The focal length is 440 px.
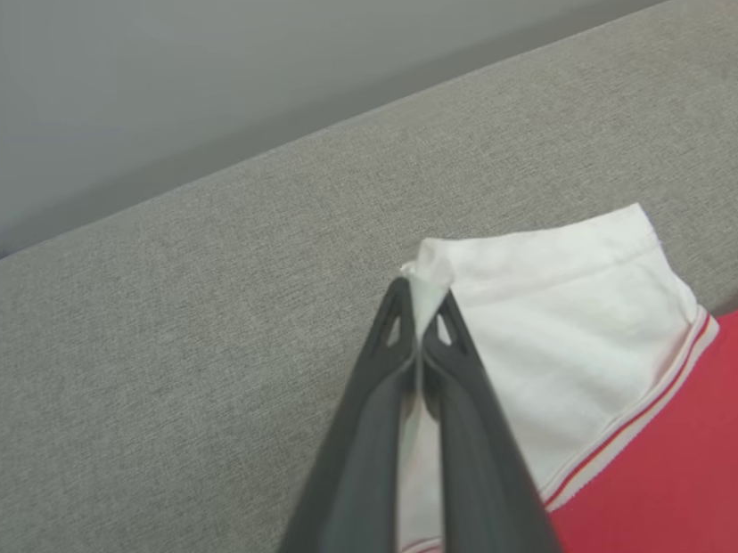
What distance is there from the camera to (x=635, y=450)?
0.182m

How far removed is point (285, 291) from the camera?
0.740 feet

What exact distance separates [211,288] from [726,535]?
26.0cm

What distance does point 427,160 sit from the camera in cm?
25.7

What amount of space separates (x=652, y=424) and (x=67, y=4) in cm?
47.1

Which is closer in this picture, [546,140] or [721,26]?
[546,140]

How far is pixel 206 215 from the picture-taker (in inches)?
10.16

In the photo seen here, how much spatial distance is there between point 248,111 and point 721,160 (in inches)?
17.12

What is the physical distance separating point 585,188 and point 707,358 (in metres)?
0.106

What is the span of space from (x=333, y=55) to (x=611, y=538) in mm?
466

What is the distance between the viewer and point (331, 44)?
443 mm

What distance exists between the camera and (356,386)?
0.248 ft

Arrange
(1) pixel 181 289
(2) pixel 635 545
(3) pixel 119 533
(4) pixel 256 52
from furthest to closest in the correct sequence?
(4) pixel 256 52 → (1) pixel 181 289 → (3) pixel 119 533 → (2) pixel 635 545

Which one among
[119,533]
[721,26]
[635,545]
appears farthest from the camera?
[721,26]

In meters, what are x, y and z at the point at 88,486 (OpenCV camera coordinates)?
(-0.123, 0.092, 0.198)

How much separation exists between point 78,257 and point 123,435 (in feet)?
0.368

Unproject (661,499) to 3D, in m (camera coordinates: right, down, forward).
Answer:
(0.123, 0.094, 0.175)

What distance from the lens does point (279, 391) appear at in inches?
8.10

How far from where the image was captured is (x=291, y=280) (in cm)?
22.8

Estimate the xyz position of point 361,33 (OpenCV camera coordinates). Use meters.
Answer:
(-0.008, -0.253, 0.442)

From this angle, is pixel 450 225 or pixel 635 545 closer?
pixel 635 545

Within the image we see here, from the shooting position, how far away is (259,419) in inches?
7.94

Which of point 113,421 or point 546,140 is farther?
point 546,140
